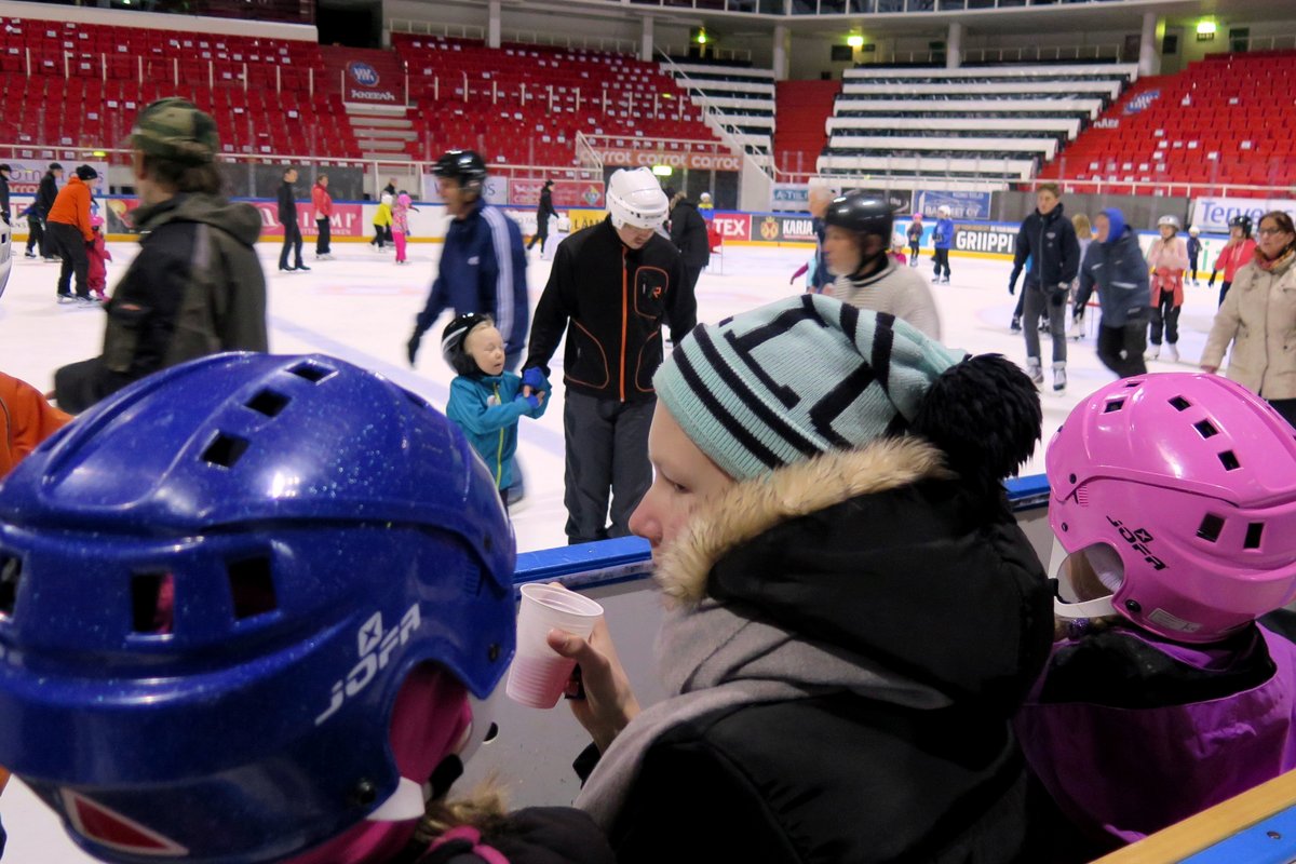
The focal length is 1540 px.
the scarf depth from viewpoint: 1.23 m
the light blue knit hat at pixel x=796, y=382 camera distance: 1.32 m
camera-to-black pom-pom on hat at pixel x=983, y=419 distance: 1.28 m
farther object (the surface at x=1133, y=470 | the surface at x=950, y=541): The surface at x=1133, y=470
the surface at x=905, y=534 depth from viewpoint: 1.23 m
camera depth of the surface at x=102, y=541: 1.02 m
